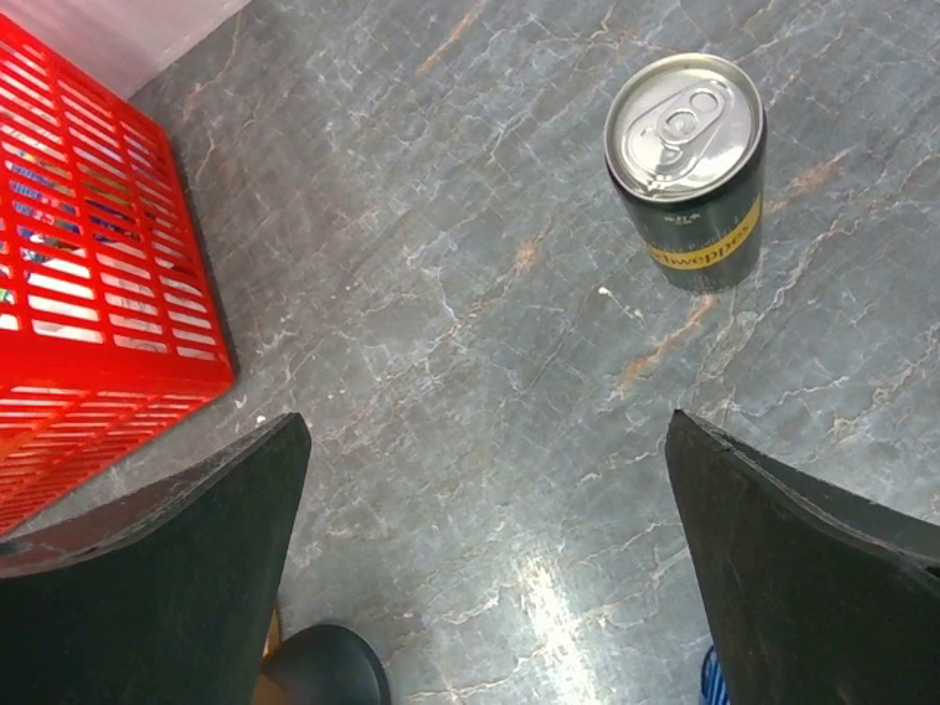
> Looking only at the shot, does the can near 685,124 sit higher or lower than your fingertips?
higher
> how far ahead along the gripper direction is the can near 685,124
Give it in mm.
117 millimeters
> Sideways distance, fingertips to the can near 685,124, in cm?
6.9 centimeters right
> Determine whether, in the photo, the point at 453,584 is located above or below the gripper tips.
below
